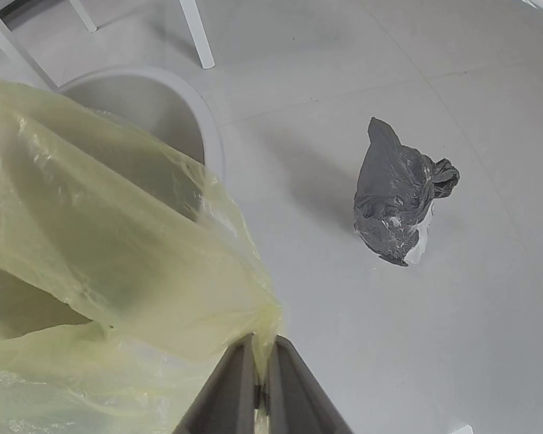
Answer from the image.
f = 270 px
Not the pixel distance, the real one: how far is the spot at pixel (440,369) from the spot at pixel (464,155)?
Options: 0.323 meters | 0.085 meters | 0.044 meters | 0.166 meters
0.323 meters
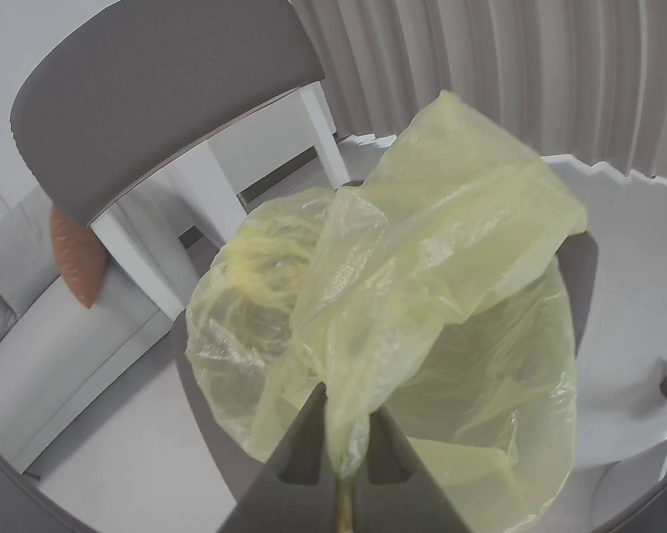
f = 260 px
Not the pixel distance, the real one: how far is the spot at pixel (202,132) from the spot at pixel (133,94)?
Options: 0.188 meters | 0.022 meters | 0.091 meters | 0.045 meters
0.091 meters
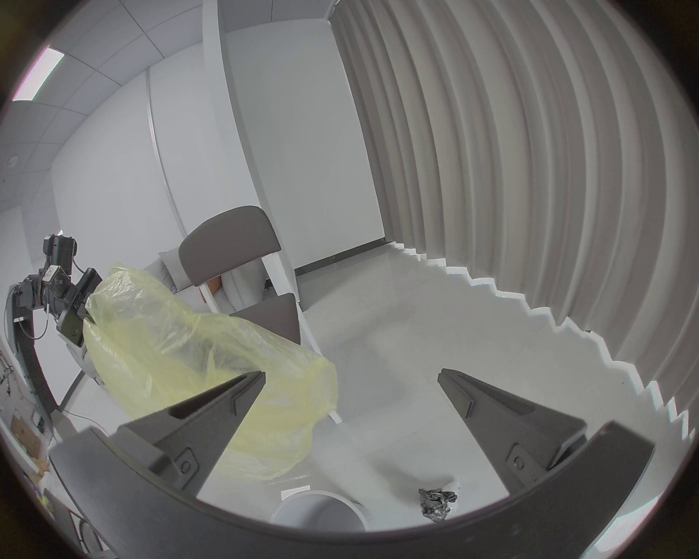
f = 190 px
Not the pixel distance, the real one: how far is the spot at pixel (498,326) from the spot at pixel (429,164)?
Options: 2.017 meters | 6.459 meters | 3.610 meters | 1.128 meters
1.128 meters
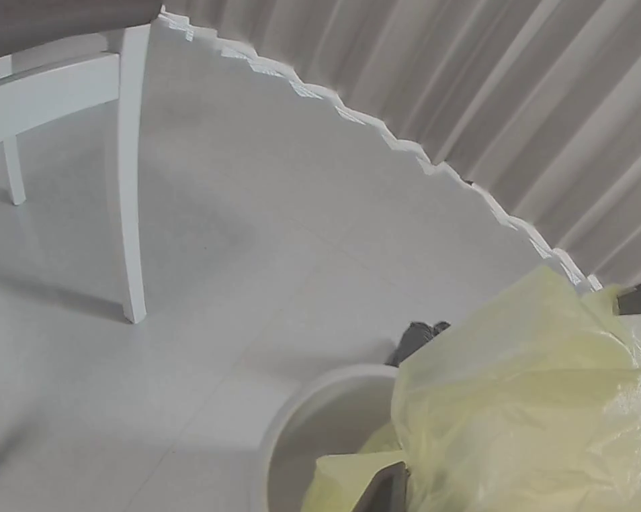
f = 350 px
Not the pixel distance, the real one: how far is the spot at pixel (492,253) from the spot at pixel (132,203)?
Options: 0.208 meters | 1.001 meters | 0.457 meters
1.001 meters
